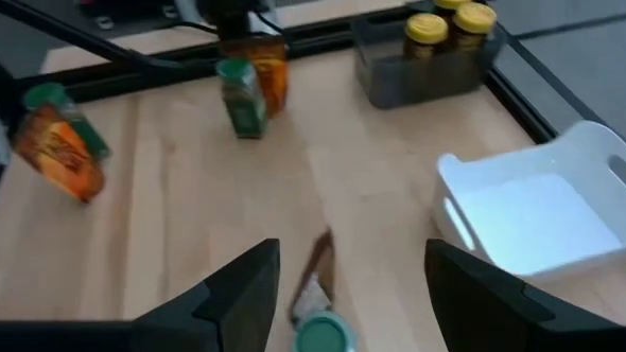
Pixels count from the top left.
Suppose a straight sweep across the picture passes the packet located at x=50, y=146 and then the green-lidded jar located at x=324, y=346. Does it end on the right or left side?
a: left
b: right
b
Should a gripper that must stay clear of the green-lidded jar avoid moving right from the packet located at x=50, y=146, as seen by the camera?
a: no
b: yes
b
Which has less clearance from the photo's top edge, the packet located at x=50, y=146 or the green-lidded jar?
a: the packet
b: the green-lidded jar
a
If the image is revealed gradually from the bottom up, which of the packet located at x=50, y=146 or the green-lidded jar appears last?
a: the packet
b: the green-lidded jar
a
